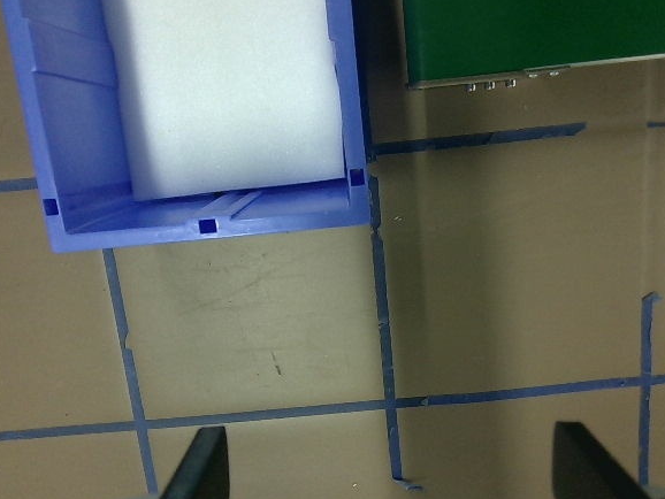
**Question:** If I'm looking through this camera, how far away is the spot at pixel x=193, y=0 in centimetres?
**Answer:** 40.6 cm

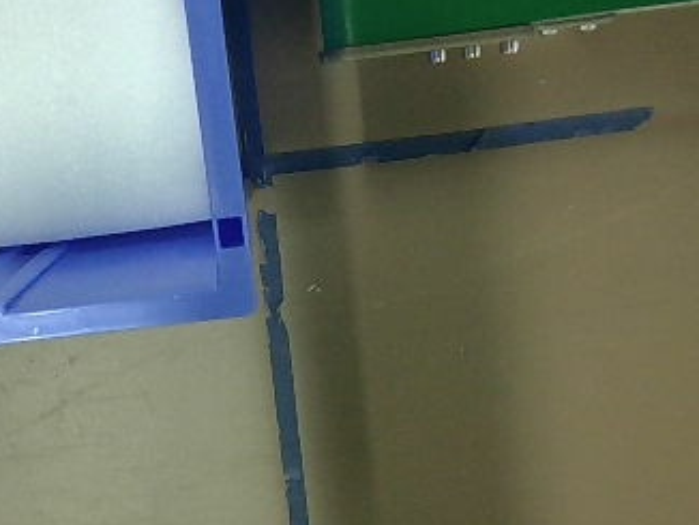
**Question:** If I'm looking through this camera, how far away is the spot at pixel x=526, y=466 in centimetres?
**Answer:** 50.6 cm

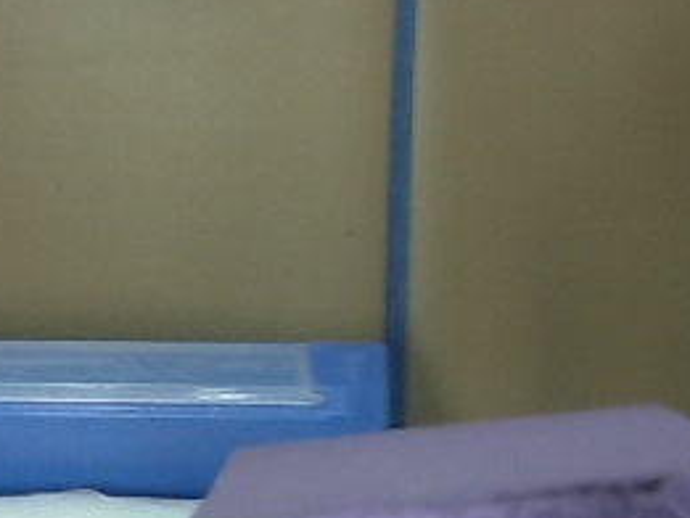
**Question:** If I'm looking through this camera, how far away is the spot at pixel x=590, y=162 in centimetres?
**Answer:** 49.5 cm

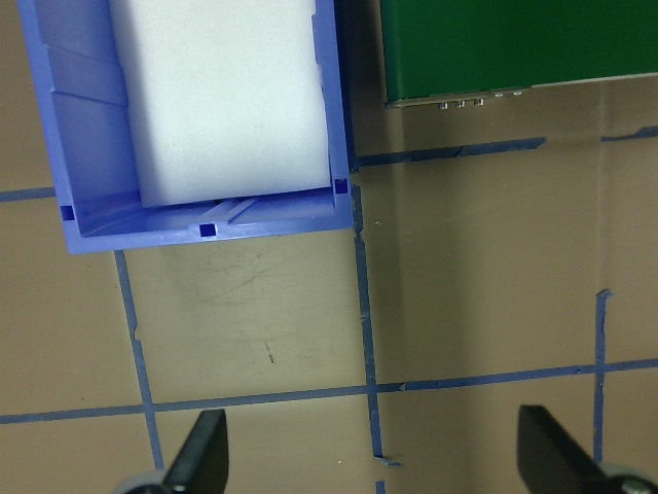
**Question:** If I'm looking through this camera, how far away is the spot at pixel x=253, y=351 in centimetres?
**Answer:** 50.1 cm

